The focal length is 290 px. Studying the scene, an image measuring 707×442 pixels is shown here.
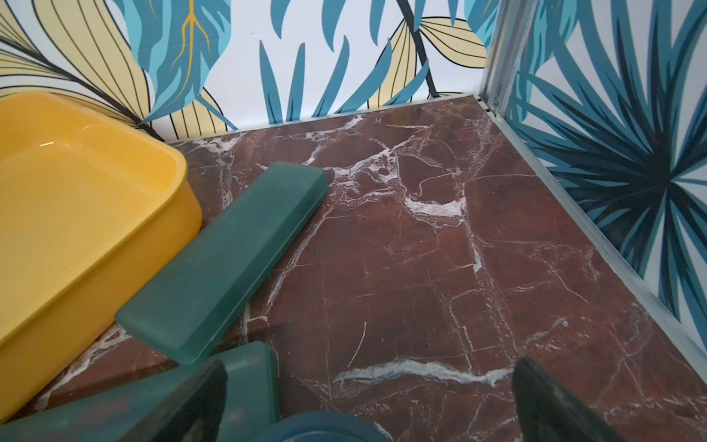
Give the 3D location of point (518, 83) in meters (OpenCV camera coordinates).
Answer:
(0.252, -0.197, 0.423)

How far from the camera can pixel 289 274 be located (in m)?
0.28

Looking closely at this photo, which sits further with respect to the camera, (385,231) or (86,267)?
(385,231)

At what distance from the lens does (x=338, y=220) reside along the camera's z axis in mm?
310

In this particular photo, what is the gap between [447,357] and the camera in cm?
22.0

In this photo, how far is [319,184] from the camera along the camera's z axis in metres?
0.30

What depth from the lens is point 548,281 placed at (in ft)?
0.81

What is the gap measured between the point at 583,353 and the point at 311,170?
278 millimetres

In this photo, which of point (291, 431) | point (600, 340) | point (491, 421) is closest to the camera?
point (291, 431)

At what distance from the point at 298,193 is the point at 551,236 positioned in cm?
25.0

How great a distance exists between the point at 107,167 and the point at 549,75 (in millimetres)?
582

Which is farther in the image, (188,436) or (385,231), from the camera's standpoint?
(385,231)

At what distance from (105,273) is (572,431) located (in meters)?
0.28

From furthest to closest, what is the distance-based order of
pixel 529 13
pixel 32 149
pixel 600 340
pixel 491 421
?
1. pixel 32 149
2. pixel 529 13
3. pixel 600 340
4. pixel 491 421

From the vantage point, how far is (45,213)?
1.133 ft

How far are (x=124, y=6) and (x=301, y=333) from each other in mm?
400

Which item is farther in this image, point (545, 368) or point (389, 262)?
point (389, 262)

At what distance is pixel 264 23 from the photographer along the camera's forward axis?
36.8cm

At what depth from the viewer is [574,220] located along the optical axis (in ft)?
0.93

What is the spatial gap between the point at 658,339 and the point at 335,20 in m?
0.45

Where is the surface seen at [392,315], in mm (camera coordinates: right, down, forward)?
(33, 73, 243)

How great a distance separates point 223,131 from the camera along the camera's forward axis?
46.1cm

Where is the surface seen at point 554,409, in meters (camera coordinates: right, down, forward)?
(0.052, 0.045, 0.074)
